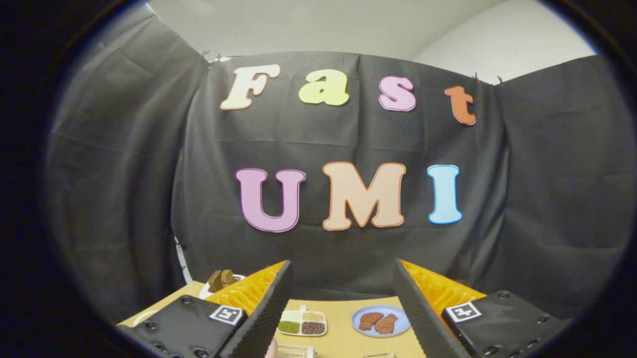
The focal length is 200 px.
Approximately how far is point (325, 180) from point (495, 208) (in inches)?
35.45

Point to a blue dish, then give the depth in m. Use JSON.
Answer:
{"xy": [380, 321], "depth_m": 0.493}

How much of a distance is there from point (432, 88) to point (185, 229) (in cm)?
164.5

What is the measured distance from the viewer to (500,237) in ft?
2.368

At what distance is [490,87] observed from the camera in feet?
2.785

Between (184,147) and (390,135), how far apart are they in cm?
106.7

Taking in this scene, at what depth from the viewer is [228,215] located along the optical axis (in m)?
0.893

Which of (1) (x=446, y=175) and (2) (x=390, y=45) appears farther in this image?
(2) (x=390, y=45)

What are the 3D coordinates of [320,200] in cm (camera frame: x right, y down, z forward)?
(0.6, 10.5, 88.3)

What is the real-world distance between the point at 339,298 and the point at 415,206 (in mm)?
626

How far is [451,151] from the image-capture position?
2.821ft

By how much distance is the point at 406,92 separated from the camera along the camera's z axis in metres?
0.933

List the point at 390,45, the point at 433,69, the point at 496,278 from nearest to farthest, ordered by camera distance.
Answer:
1. the point at 496,278
2. the point at 433,69
3. the point at 390,45

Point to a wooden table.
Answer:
(343, 350)

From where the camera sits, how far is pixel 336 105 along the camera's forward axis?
93.1cm

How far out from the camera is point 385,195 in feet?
2.804

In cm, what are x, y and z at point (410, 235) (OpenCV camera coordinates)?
(40.4, 29.2, 81.3)

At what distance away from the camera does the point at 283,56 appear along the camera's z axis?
967 mm

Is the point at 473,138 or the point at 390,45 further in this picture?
the point at 390,45
